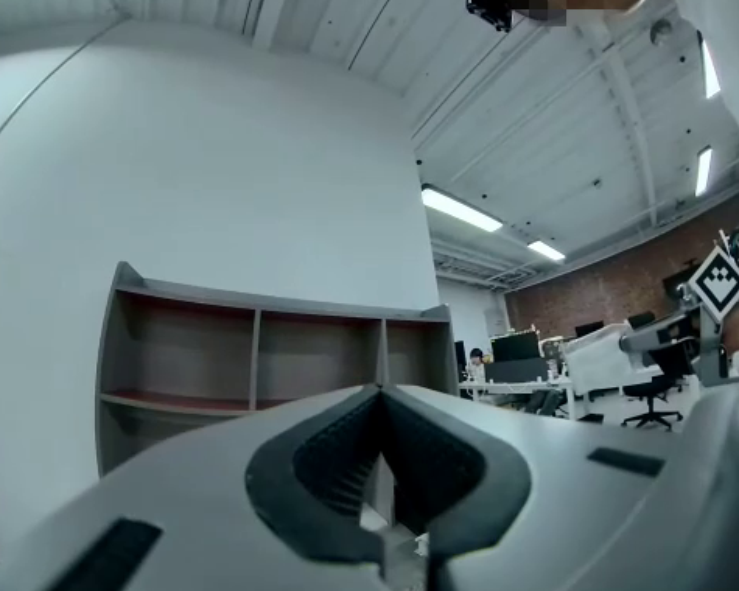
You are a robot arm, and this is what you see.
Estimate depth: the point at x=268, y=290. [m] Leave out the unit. 0.62
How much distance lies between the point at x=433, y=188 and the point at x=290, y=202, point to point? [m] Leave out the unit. 1.49
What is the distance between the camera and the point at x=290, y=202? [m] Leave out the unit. 0.71
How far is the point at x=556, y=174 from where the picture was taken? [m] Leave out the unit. 2.08
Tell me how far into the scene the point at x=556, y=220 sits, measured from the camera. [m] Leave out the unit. 2.98
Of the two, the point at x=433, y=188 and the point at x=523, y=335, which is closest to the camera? point at x=433, y=188
